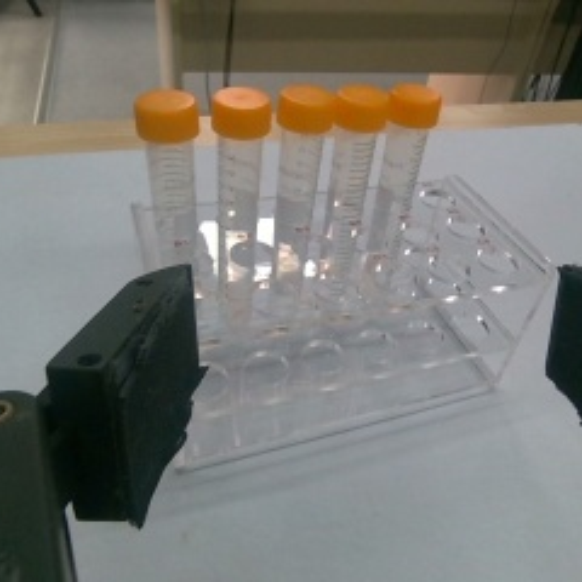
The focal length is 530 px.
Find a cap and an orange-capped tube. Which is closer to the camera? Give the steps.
Cap: at (415, 100), depth ≈ 20.0 cm
Orange-capped tube: at (163, 105), depth ≈ 17.0 cm
Compare the depths: 17.0 < 20.0
Closer to the camera: orange-capped tube
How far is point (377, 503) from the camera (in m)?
0.204
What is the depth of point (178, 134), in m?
0.173
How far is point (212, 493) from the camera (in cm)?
19.9
